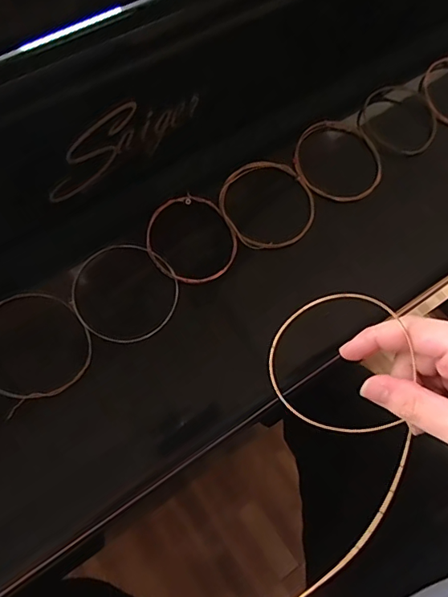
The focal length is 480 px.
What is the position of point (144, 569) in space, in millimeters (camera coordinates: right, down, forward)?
(-159, 539, 949)

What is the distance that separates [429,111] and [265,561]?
86.0 centimetres

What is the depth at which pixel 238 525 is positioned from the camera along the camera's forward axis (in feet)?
3.127

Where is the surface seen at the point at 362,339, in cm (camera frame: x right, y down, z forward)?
(7.9, 2.4, 27.2)

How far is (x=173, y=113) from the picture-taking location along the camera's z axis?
32.8cm

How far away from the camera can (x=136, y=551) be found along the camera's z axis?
0.956 meters

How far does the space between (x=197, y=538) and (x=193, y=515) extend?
0.044 m

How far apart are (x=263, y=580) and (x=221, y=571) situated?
8.2 centimetres

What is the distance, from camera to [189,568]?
3.088 ft

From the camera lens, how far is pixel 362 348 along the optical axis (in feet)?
0.894

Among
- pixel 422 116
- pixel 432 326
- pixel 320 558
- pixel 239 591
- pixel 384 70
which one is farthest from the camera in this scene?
pixel 239 591

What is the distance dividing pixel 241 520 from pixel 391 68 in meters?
0.836

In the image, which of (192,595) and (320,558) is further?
(192,595)

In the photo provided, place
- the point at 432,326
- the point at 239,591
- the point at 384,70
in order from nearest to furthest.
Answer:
1. the point at 432,326
2. the point at 384,70
3. the point at 239,591

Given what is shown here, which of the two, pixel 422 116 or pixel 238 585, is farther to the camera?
pixel 238 585

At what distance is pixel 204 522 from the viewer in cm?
95.3

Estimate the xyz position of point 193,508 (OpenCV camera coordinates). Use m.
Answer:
(-0.061, 0.423, 0.961)

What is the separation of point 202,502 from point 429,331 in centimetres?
82.6

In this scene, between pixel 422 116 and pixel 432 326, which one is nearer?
pixel 432 326

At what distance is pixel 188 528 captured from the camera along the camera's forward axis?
3.133 feet

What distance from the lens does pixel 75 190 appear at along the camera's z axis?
33.0 centimetres

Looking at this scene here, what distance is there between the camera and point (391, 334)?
0.858ft

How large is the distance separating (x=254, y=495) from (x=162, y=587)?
25.0cm
